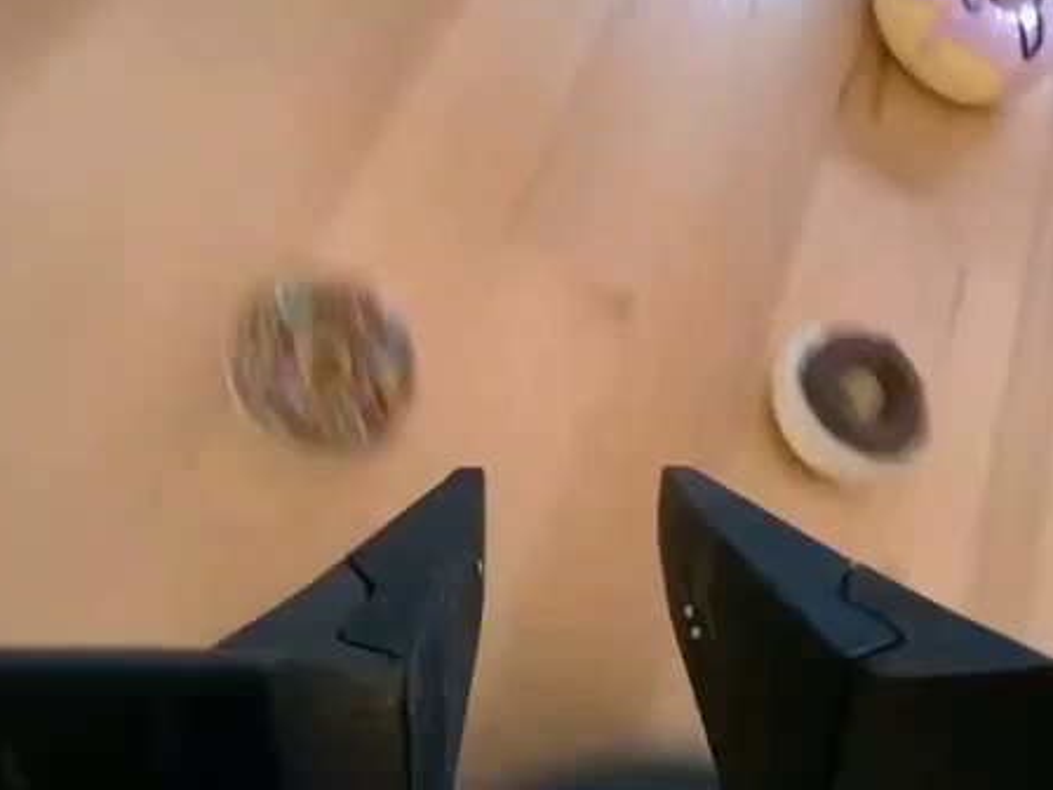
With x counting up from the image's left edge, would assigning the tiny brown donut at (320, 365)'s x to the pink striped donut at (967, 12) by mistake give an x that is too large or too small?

Too small

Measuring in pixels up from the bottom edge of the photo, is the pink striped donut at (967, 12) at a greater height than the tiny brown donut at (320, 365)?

Yes

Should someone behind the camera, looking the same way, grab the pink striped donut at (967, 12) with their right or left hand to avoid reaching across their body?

Right

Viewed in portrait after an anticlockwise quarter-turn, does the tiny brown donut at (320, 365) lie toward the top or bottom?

Bottom

